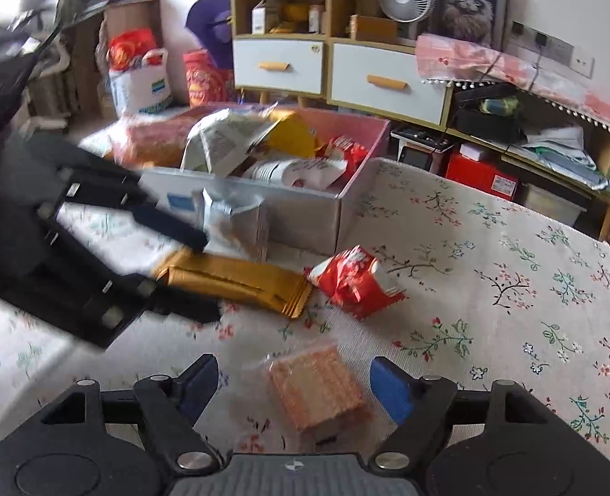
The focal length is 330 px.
1. Depth estimate for the point at (326, 91), please.
Roughly 1.024 m.
2. camera distance: the point at (284, 383) less than the point at (369, 47)? (yes/no)
Yes
3. Estimate the distance that separates the point at (565, 347) and the point at (326, 91).
Straight line: 1.034 m.
4. Is the point at (407, 46) nearer to the point the photo was taken from than the point at (310, 214)? (yes/no)
No
5. How far away does the point at (565, 347) sit from the point where this was shot?
0.175 m.
6. How far is it from the point at (369, 47) over to the point at (411, 160)?
Estimated: 0.377 m.
7. Straight-line distance, the point at (407, 46) to the point at (284, 383)?
The distance is about 0.996 m.
